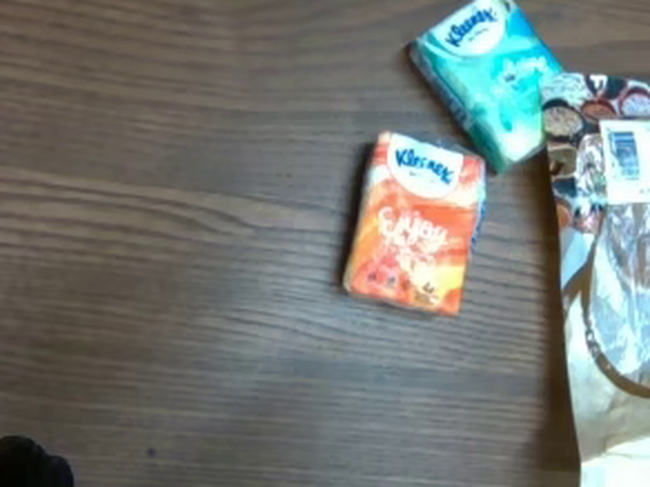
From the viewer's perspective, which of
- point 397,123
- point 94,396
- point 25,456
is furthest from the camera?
point 397,123

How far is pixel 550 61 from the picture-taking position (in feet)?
1.097

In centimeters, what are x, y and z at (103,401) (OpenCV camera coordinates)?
(-9.4, 6.7, 32.2)

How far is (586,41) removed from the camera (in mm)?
368

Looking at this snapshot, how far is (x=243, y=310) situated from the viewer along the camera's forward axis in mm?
332

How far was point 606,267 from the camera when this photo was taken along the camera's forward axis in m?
0.324

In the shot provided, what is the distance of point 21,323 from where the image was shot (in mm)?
322

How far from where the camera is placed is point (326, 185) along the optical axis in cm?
34.3

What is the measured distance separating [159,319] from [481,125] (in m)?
0.169

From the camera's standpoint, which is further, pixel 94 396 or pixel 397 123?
pixel 397 123

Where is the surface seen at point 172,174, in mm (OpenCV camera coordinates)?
(-68, -31, 336)

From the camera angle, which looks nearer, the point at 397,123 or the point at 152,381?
the point at 152,381

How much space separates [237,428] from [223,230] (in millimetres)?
88

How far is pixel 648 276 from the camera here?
32.3 centimetres

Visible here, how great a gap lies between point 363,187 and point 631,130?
131mm

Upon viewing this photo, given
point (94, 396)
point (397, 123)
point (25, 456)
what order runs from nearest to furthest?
1. point (25, 456)
2. point (94, 396)
3. point (397, 123)

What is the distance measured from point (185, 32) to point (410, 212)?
0.445 feet

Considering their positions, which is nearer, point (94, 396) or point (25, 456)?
point (25, 456)

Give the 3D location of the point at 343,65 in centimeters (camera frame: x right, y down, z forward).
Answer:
(1.0, -8.7, 35.1)

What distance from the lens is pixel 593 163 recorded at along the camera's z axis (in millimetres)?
325

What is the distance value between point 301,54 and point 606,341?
0.198m

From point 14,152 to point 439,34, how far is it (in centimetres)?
19.7

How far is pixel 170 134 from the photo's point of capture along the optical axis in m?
0.337
